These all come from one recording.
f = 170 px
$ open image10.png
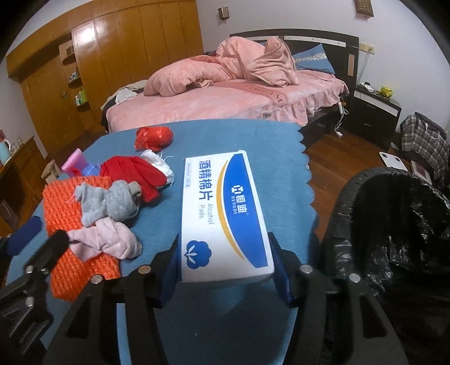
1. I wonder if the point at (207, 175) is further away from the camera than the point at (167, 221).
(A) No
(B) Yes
(A)
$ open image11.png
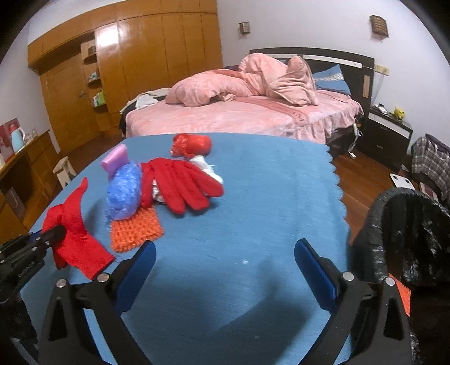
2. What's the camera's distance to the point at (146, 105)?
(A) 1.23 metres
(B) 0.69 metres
(A)
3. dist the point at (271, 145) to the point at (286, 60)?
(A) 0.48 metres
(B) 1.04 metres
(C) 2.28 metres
(C)
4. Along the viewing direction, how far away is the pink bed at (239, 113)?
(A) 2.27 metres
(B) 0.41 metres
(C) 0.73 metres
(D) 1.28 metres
(C)
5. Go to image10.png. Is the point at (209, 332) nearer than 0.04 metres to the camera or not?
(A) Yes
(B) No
(B)
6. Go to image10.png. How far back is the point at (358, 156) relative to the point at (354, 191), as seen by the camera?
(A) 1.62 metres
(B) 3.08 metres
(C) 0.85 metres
(C)
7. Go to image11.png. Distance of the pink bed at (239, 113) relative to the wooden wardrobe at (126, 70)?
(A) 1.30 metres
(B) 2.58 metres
(B)
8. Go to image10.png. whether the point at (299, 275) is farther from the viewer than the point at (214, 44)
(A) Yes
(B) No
(B)
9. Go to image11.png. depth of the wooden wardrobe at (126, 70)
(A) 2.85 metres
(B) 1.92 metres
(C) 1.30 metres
(B)
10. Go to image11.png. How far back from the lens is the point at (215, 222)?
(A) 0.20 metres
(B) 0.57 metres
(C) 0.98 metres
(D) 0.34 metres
(A)
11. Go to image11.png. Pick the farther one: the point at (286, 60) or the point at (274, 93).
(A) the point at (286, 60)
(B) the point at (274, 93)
(A)
